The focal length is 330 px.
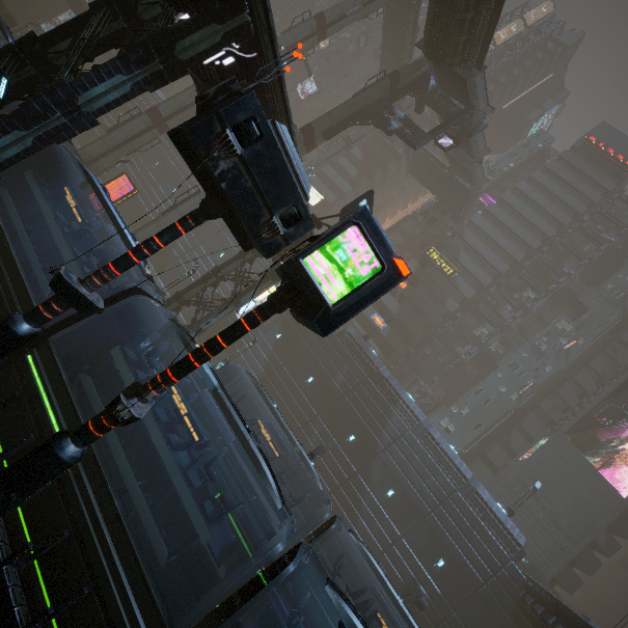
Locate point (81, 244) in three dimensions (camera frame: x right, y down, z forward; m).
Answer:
(-7.77, -2.31, 11.34)

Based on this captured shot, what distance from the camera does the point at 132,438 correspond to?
32.6ft

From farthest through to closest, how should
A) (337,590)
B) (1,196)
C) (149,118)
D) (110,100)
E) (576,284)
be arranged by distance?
(576,284)
(149,118)
(1,196)
(110,100)
(337,590)

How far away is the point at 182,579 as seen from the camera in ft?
29.9

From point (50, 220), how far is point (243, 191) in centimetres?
926

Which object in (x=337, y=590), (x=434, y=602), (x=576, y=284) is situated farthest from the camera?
(x=576, y=284)

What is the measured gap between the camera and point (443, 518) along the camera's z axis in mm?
27106

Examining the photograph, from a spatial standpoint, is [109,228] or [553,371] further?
[553,371]

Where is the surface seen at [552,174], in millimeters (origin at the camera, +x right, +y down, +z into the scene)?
(35707, -20686, 49045)

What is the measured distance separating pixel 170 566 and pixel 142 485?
226 cm

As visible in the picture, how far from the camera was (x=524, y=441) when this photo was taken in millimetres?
40793

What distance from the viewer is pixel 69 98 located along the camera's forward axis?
8.88 meters

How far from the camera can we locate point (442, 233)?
5067 centimetres

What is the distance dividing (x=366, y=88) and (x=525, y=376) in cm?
3800

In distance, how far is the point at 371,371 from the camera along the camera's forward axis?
3247 cm

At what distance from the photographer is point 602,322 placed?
43.3 m

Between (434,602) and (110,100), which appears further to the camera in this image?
(434,602)

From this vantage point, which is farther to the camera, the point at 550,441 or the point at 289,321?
the point at 550,441

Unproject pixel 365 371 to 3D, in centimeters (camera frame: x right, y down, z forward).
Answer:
(518, 568, 3261)

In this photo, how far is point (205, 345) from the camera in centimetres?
527

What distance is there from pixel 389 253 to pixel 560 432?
4602 centimetres

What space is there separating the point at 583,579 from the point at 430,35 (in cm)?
8310

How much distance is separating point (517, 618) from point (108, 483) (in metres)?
32.1
